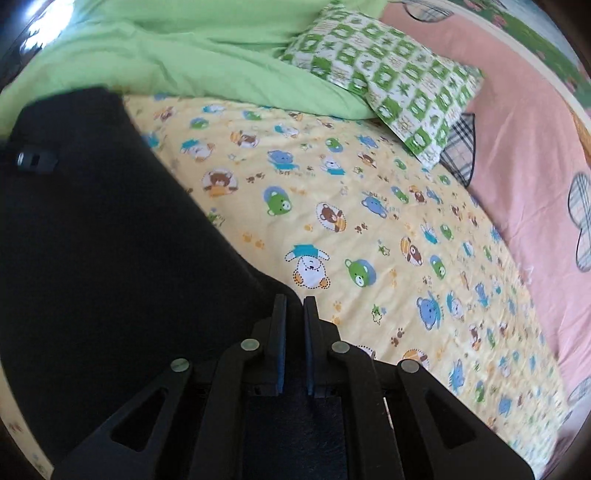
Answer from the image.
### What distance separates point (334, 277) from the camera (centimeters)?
About 15.9 centimetres.

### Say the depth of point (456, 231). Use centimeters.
About 26.9 centimetres.

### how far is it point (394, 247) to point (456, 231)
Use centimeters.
15.8 centimetres

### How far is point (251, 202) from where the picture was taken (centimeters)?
Looks like 16.9 centimetres.

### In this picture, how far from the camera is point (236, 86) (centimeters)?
24.8 centimetres or so.

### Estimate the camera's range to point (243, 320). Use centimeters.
That's 10.9 centimetres.

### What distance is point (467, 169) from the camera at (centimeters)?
About 32.1 centimetres from the camera.

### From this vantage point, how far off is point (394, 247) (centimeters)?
Somewhere near 20.1 centimetres.

